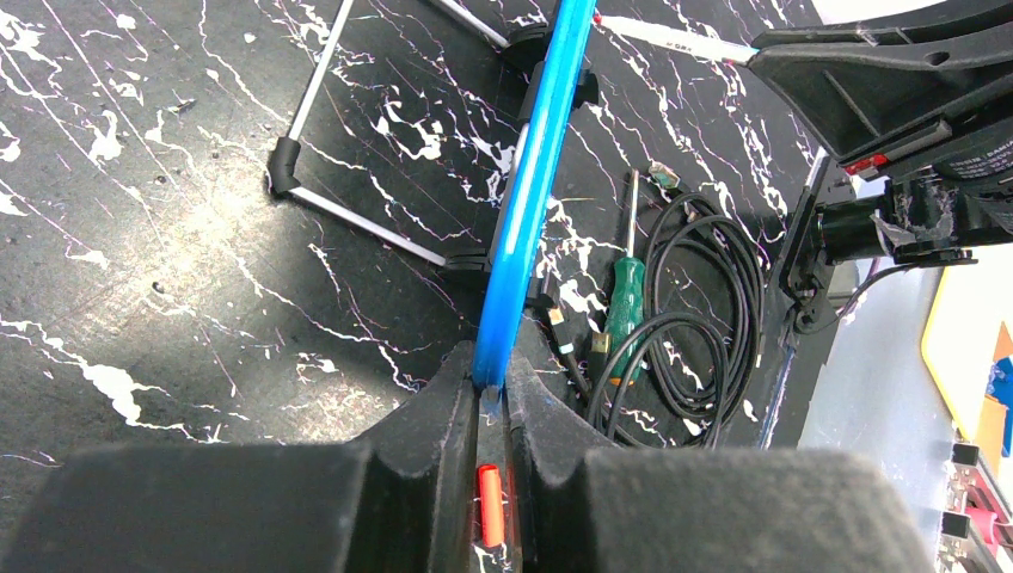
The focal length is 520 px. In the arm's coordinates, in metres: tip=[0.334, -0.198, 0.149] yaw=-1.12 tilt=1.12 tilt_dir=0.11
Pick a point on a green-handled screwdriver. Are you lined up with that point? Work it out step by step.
Green-handled screwdriver: pixel (624, 319)
Going straight down, the gripper lands at: (341, 355)
Offset right in the image ≈ 0.183 m
Offset up in the image ≈ 0.026 m
Image right, in the arm's axes = (cos(yaw), sin(yaw)) = (cos(-1.12), sin(-1.12)) = (0.436, -0.900)
Image up, in the arm's axes = (-sin(yaw), cos(yaw)) = (0.900, 0.436)
Move = offset right × image right + offset up × image up = 0.183 × (0.436, -0.900) + 0.026 × (0.900, 0.436) = (0.103, -0.153) m
Goal = tip + move = (0.334, -0.198) + (0.103, -0.153) = (0.437, -0.351) m
Distance to move = √(0.103² + (-0.153)²) = 0.184 m
Lined up (within 0.02 m)? 0.184 ≥ 0.02, so no
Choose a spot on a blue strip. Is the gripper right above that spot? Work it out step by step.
Blue strip: pixel (553, 102)
Going straight down, the gripper lands at: (341, 355)
Offset right in the image ≈ -0.028 m, after correcting for the viewing angle (in raw pixels, the point is right of the landing spot)
Offset up in the image ≈ 0.043 m
Image right, in the arm's axes = (cos(yaw), sin(yaw)) = (cos(-1.12), sin(-1.12)) = (0.436, -0.900)
Image up, in the arm's axes = (-sin(yaw), cos(yaw)) = (0.900, 0.436)
Move = offset right × image right + offset up × image up = -0.028 × (0.436, -0.900) + 0.043 × (0.900, 0.436) = (0.026, 0.044) m
Goal = tip + move = (0.334, -0.198) + (0.026, 0.044) = (0.360, -0.154) m
Distance to move = √(0.026² + 0.044²) = 0.051 m
Lined up (within 0.02 m)? 0.051 ≥ 0.02, so no
